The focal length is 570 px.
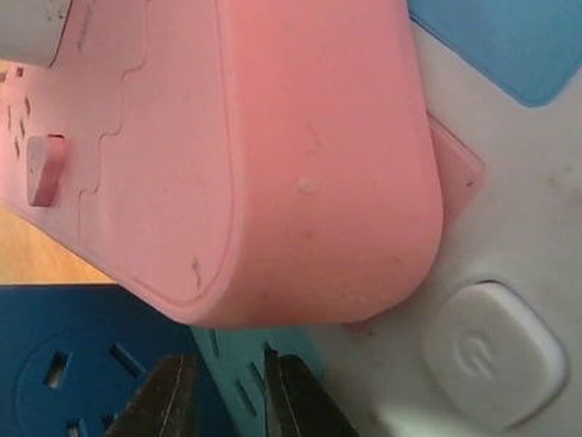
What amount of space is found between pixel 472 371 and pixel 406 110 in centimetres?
3.3

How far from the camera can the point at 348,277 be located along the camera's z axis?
0.217ft

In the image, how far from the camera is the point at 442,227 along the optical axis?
0.239ft

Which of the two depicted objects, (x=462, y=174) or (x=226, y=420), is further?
(x=226, y=420)

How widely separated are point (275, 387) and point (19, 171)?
0.08m

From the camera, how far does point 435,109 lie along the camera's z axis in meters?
0.08

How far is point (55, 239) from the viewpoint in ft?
0.34

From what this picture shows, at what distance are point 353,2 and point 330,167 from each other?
2.1 centimetres

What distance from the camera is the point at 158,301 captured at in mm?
69

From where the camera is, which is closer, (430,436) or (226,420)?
(430,436)

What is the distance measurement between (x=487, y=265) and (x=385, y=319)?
0.71 inches

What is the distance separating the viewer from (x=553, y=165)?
0.07 meters

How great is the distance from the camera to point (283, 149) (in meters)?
0.06

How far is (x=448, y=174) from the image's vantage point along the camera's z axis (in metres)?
0.07

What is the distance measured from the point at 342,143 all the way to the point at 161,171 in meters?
0.02

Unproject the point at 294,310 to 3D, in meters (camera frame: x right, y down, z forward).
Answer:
(0.000, 0.010, 0.067)

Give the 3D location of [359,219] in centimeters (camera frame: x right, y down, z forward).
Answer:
(0.7, 0.0, 6.4)

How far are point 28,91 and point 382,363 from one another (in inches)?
3.62

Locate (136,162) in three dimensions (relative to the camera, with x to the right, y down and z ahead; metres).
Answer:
(-0.021, -0.007, 0.075)

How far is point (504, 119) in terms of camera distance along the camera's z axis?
0.228 feet
